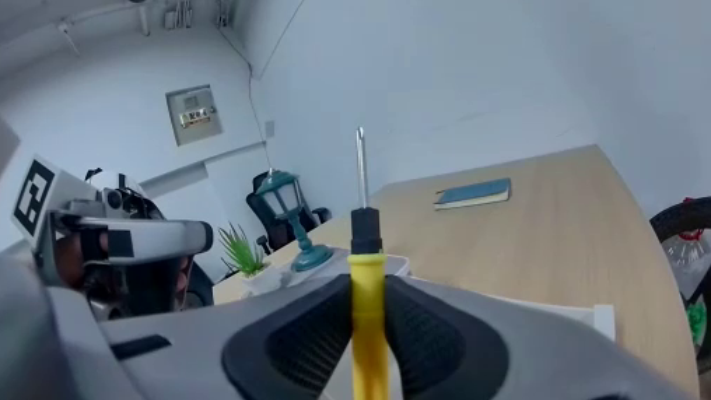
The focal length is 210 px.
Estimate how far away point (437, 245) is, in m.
0.42
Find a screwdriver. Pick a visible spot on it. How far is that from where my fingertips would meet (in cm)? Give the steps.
Where the fingertips would meet: at (351, 271), depth ≈ 10.7 cm
Screwdriver: at (367, 258), depth ≈ 10.5 cm
Forward = object depth − fingertip depth = 10.5 − 10.7 = -0.2 cm
Right of the fingertips ≈ 0.8 cm
Down from the fingertips ≈ -0.8 cm
Total distance = √(forward² + right² + down²) = √((-0.2)² + 0.8² + (-0.8)²) = 1.1 cm
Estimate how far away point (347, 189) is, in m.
1.56
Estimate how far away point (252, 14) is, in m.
1.76
